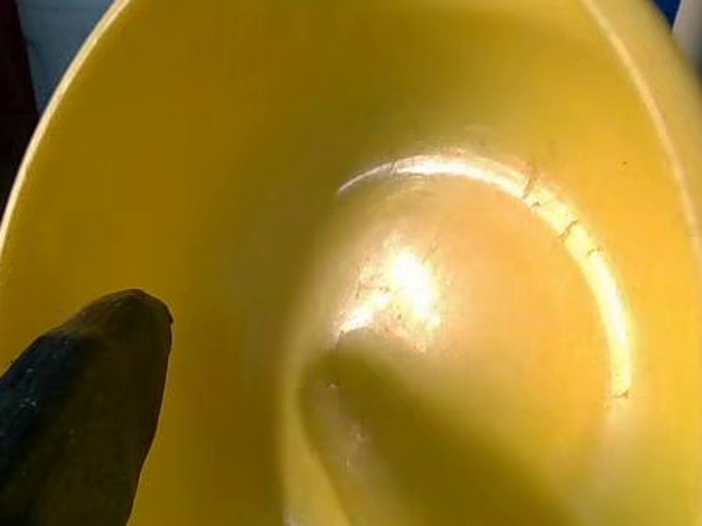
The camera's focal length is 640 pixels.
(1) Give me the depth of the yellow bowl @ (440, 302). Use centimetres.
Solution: About 10.8 centimetres
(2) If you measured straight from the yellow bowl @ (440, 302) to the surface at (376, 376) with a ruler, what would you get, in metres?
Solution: About 0.018 metres
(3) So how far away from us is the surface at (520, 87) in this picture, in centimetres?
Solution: About 9.2 centimetres
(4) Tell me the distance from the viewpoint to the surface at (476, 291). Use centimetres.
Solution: About 10.3 centimetres
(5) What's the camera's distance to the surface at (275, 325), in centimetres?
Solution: About 12.6 centimetres
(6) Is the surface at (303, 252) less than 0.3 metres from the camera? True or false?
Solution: True
